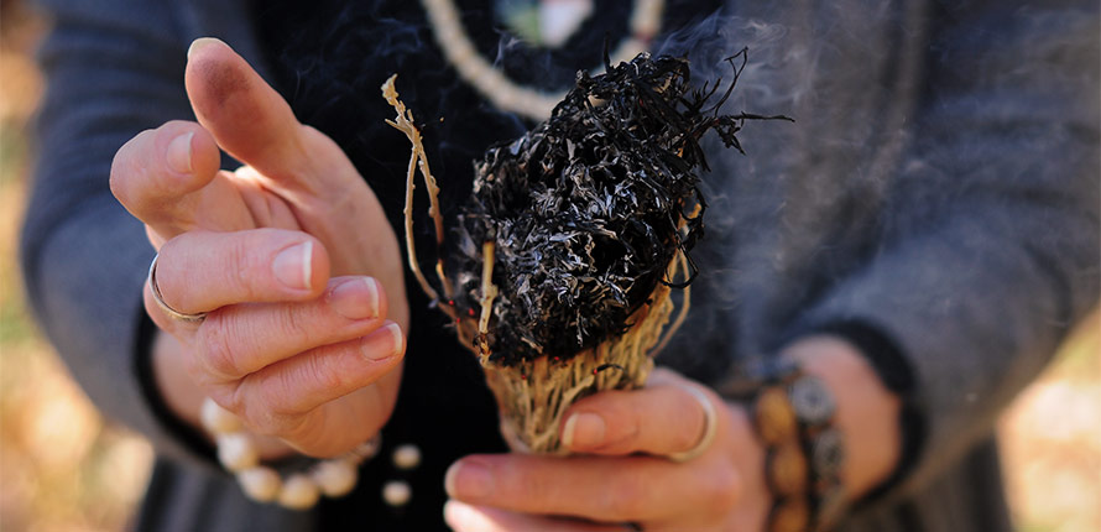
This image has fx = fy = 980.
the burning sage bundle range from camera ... 0.249 m.
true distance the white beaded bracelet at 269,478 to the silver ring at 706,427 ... 0.159 m.
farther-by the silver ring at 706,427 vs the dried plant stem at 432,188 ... 0.062 m.
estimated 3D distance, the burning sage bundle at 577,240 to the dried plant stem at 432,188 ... 0.046 m.
